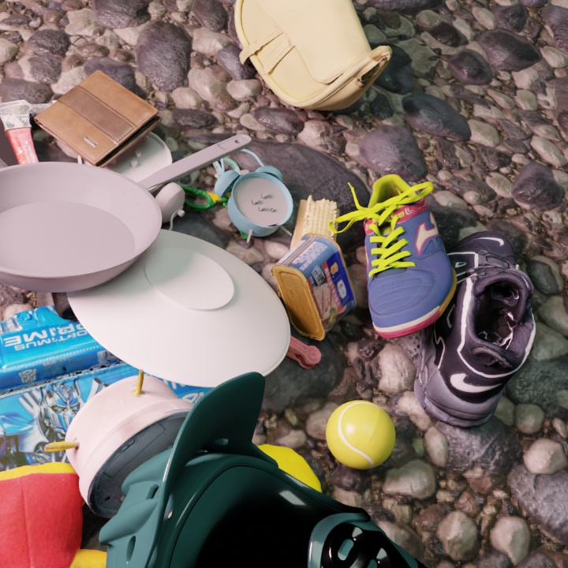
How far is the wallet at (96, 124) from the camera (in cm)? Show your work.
Edges: (34, 119), (157, 110)
Actual size ~ 13.9 cm
Apparent size = sqrt((157 - 34)**2 + (119 - 110)**2) = 123 px
Focal length ~ 720 px
Distance from the camera = focal length * actual size / apparent size = 720 * 13.9 / 123 = 81.4 cm
